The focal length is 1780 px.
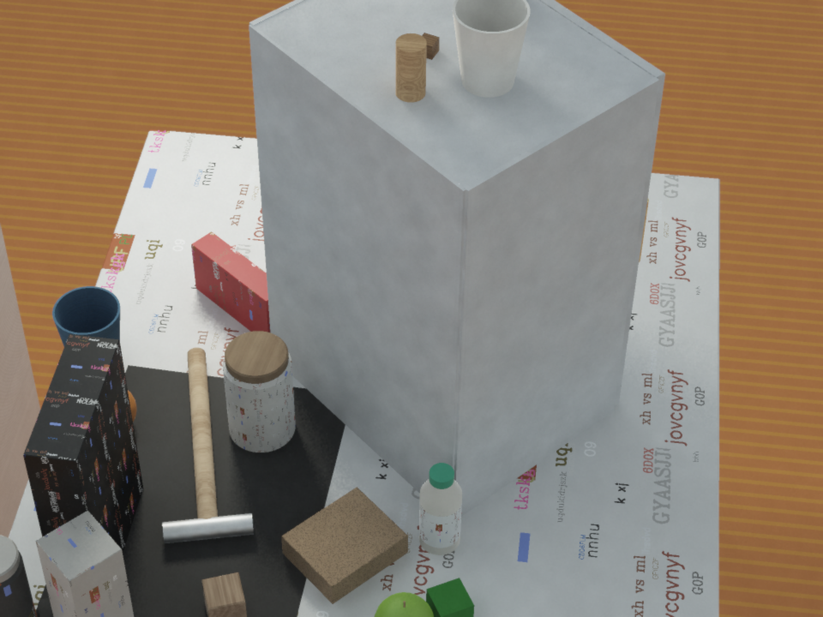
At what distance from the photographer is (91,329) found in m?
2.40

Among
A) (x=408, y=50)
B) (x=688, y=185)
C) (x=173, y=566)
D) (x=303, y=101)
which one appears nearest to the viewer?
(x=408, y=50)

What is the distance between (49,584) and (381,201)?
571 millimetres

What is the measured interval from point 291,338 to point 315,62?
485mm

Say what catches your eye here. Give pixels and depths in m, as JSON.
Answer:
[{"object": "cube", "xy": [224, 596], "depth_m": 2.093}, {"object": "cylinder", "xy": [411, 68], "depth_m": 1.892}]

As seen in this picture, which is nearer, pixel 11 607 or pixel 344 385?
pixel 11 607

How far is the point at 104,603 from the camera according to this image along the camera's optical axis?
198.6 centimetres

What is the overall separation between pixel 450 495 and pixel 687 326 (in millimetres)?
519

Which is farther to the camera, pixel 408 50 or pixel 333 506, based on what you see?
pixel 333 506

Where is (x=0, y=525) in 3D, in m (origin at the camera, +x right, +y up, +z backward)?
(-0.720, -0.381, -3.114)

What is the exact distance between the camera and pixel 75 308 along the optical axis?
7.767 ft

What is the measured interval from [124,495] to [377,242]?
45.6 centimetres

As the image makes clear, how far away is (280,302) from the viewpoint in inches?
91.07

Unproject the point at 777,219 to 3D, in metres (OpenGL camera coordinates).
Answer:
(0.799, 0.193, -3.874)

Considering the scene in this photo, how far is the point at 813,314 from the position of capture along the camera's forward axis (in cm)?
367.6

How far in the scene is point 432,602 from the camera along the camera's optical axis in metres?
2.10

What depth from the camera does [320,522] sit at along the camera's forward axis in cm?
218.0

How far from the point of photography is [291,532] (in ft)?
7.12
